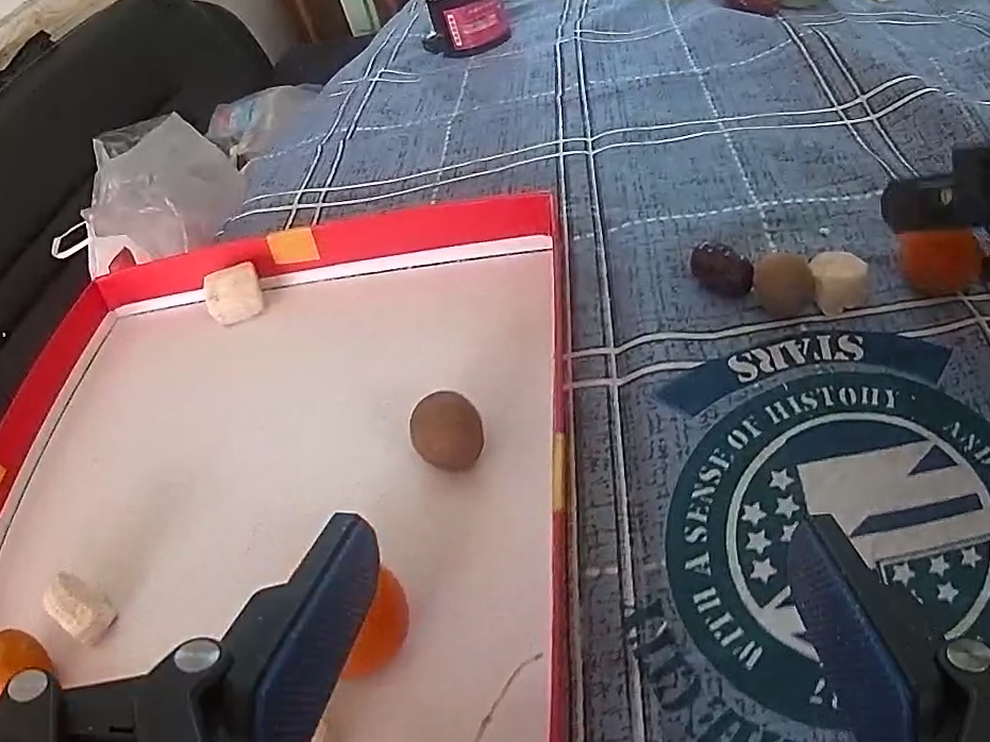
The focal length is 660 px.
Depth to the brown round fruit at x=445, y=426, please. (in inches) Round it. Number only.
8

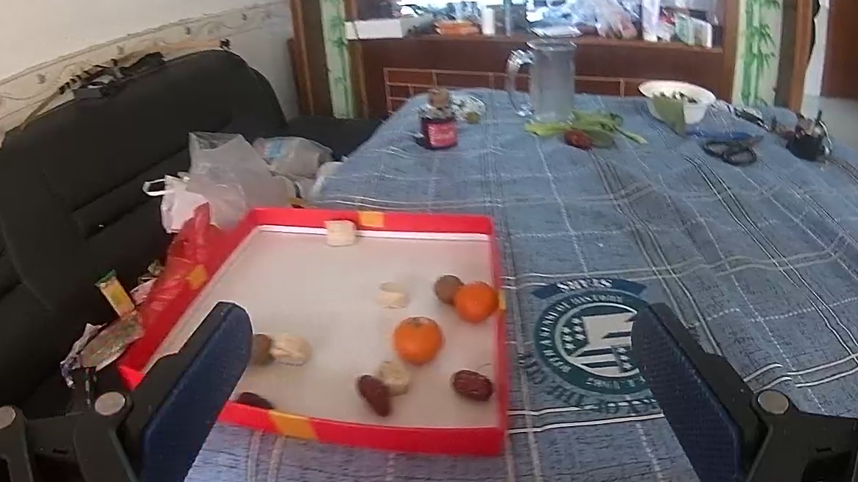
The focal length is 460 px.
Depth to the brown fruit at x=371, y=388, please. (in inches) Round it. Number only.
10

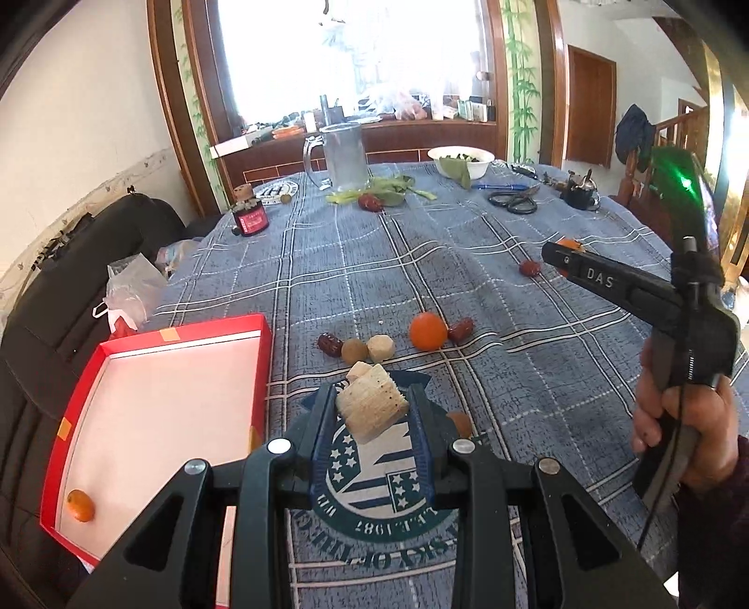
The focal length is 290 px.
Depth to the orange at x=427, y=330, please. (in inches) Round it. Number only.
9

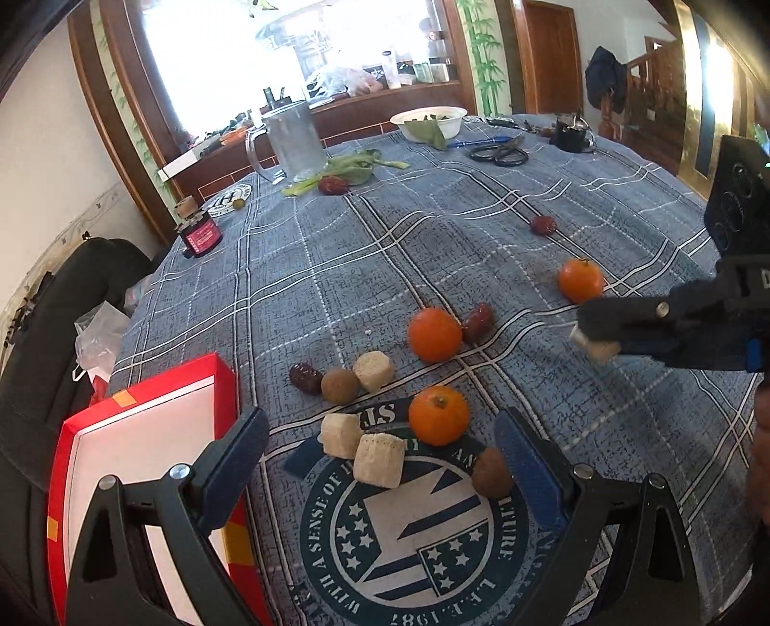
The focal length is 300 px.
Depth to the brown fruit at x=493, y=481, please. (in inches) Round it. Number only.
4

